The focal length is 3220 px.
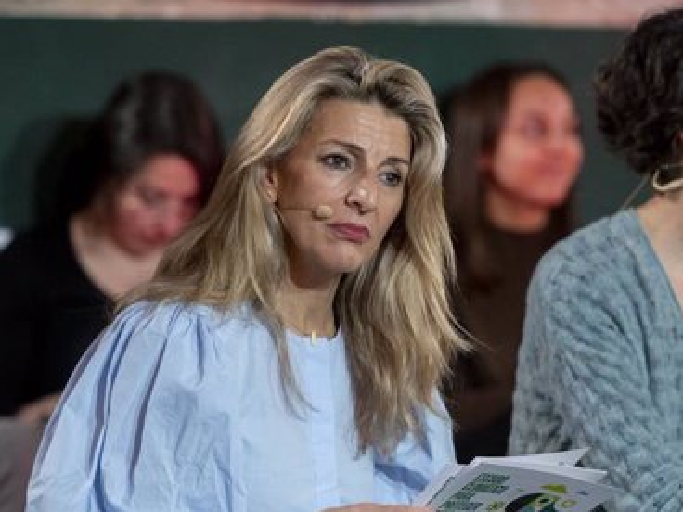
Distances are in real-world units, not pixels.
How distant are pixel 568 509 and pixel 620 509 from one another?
0.50 metres

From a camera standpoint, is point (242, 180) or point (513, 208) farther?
point (513, 208)

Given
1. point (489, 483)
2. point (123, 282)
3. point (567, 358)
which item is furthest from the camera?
point (123, 282)

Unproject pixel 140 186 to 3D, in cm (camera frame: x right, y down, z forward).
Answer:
(-47, -16, 760)

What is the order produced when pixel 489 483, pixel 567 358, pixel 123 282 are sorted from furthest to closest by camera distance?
pixel 123 282
pixel 567 358
pixel 489 483

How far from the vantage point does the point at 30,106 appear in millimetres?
7723

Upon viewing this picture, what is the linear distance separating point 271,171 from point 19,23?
3.55m

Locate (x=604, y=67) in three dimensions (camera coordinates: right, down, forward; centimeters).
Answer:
(43, -31, 526)

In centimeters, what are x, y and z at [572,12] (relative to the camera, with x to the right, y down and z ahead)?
(58, -62, 815)

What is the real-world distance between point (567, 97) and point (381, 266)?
11.9ft

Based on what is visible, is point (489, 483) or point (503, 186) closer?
point (489, 483)

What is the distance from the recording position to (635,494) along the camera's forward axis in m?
4.56

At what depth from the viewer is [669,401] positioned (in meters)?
4.76

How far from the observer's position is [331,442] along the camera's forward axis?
4.23 metres

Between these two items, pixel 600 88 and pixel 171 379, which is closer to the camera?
pixel 171 379

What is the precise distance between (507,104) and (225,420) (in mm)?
4026

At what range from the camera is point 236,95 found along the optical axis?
7.86m

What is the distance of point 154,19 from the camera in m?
7.81

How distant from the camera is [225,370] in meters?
4.06

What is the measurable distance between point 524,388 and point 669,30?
619mm

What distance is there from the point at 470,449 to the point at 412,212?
312 centimetres

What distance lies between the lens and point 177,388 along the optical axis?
13.1 ft

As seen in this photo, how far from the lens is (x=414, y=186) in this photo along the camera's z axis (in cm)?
440
